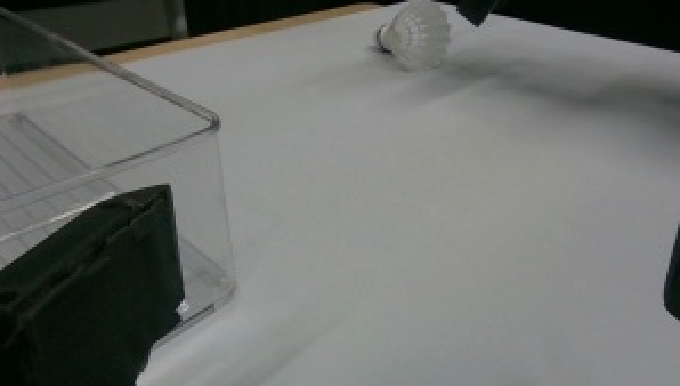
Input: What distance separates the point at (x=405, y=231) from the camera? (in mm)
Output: 250
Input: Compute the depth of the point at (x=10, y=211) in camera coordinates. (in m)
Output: 0.132
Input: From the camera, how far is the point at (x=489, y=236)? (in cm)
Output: 24.9
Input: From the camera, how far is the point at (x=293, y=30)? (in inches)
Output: 21.1
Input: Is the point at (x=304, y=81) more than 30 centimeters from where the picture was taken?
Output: yes
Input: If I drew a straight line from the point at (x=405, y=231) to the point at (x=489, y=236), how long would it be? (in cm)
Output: 4.3
